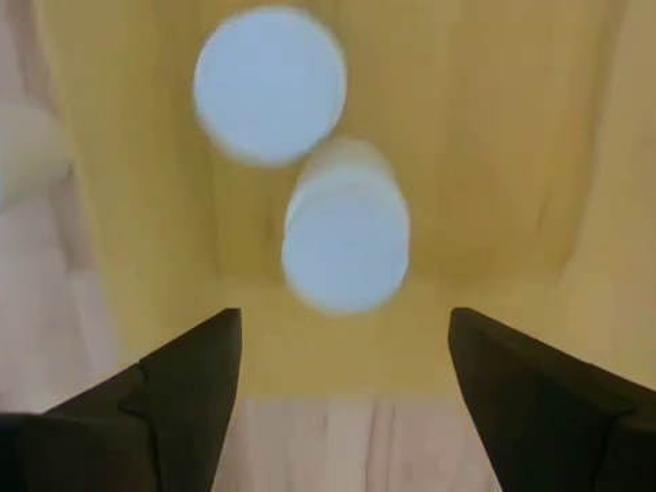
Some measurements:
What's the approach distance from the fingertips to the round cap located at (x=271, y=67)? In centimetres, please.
1.9 centimetres.
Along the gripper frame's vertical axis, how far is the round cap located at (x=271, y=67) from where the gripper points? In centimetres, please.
5.9 centimetres up.
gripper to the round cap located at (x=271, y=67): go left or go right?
Left.
